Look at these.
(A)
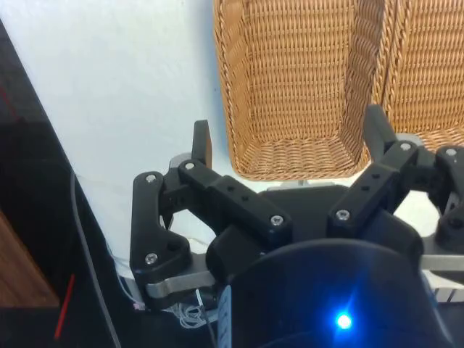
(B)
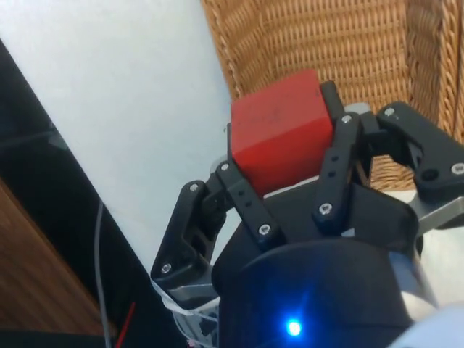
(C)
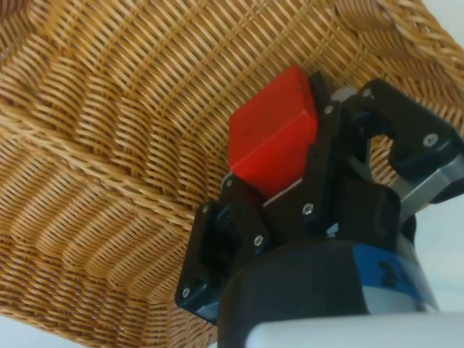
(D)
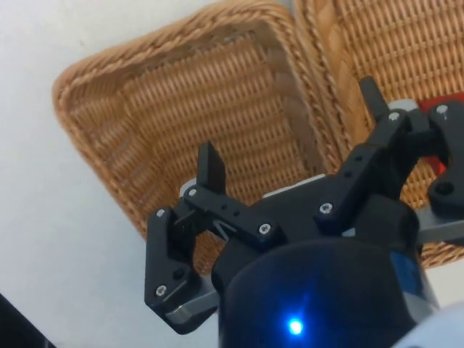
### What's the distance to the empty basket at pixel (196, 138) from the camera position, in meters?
Close to 0.412 meters.

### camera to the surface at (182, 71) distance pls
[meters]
It's roughly 0.375 meters from the lens.

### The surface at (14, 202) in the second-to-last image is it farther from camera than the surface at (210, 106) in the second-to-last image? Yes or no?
yes

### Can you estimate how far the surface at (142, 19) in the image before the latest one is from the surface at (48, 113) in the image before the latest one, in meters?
It comes to 0.077 meters.

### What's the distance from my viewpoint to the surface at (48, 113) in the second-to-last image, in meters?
Depth: 0.253 meters.

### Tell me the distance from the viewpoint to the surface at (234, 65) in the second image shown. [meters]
Depth: 0.407 meters.

